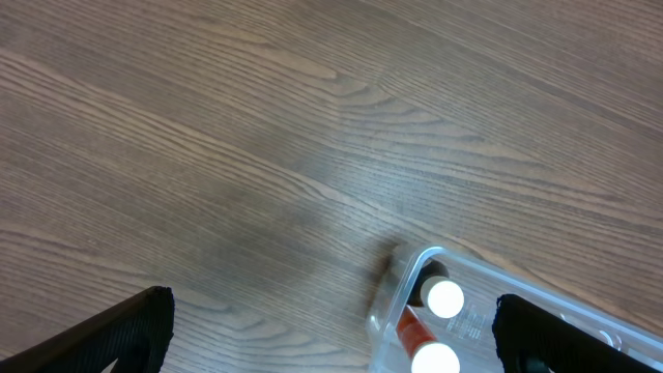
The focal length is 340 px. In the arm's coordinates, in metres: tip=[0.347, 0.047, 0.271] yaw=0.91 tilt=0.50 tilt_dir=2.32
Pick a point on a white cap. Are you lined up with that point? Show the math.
White cap: pixel (442, 296)
Going straight down, the gripper lands at: (309, 228)
Error right in the picture ≈ 0.103 m
Error up in the picture ≈ -0.044 m
Picture right, in the arm's axes = (cos(yaw), sin(yaw)) = (cos(0.91), sin(0.91)) = (0.614, 0.790)
Picture up, in the arm's axes = (-sin(yaw), cos(yaw)) = (-0.790, 0.614)
Move = error right · picture right + error up · picture up = 0.103 · (0.614, 0.790) + (-0.044) · (-0.790, 0.614) = (0.098, 0.054) m
Target = tip + move = (0.347, 0.047) + (0.098, 0.054) = (0.445, 0.101) m
Length of the move = √(0.098² + 0.054²) = 0.112 m
Lined up (within 0.02 m)? 0.112 ≥ 0.02, so no
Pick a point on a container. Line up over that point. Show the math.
Container: pixel (463, 332)
Going straight down, the gripper lands at: (309, 228)
Error right in the picture ≈ 0.176 m
Error up in the picture ≈ -0.118 m
Picture right, in the arm's axes = (cos(yaw), sin(yaw)) = (cos(0.91), sin(0.91)) = (0.614, 0.790)
Picture up, in the arm's axes = (-sin(yaw), cos(yaw)) = (-0.790, 0.614)
Move = error right · picture right + error up · picture up = 0.176 · (0.614, 0.790) + (-0.118) · (-0.790, 0.614) = (0.201, 0.067) m
Target = tip + move = (0.347, 0.047) + (0.201, 0.067) = (0.548, 0.114) m
Length of the move = √(0.201² + 0.067²) = 0.212 m
Lined up to begin with (within 0.02 m)? 0.212 ≥ 0.02, so no
